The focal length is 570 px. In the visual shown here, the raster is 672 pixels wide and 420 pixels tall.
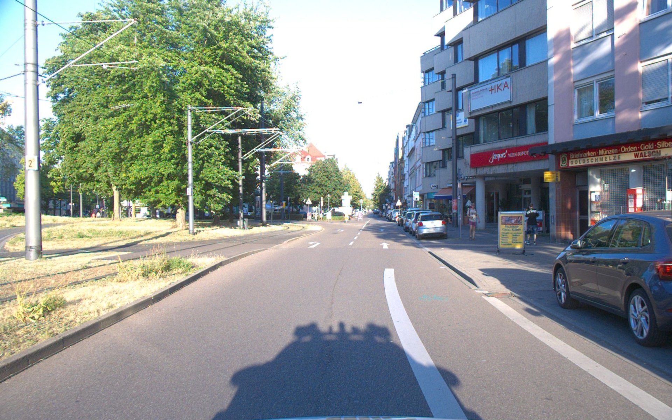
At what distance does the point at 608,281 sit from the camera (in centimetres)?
731

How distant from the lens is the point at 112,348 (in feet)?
20.2

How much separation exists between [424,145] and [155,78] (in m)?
50.7

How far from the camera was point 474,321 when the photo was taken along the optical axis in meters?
8.03

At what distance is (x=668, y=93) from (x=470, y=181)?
2809cm

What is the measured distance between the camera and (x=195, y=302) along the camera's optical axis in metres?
9.42

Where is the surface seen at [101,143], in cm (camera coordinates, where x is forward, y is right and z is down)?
(3635, -1543, -389)

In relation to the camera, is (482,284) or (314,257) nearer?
(482,284)

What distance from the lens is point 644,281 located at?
6.43m

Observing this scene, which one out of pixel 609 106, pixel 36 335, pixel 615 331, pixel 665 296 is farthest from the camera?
pixel 609 106

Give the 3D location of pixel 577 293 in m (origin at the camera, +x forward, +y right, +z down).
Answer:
(8.56, 3.58, 1.26)

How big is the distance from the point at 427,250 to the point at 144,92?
21.3 meters

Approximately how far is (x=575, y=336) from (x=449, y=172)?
43.7 meters

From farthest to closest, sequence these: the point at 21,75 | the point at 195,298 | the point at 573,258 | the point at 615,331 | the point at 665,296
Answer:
1. the point at 21,75
2. the point at 195,298
3. the point at 573,258
4. the point at 615,331
5. the point at 665,296

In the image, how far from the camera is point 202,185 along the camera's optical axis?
36.4 m

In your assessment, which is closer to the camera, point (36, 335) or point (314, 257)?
point (36, 335)

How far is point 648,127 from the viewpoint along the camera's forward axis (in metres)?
19.7

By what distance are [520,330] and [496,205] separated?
5701 cm

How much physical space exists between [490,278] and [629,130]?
11.4 meters

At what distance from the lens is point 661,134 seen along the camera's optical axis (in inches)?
701

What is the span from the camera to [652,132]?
17932 millimetres

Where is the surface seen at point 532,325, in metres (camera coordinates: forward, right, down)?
(7.75, 2.62, 1.55)

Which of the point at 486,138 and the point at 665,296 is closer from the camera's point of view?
the point at 665,296
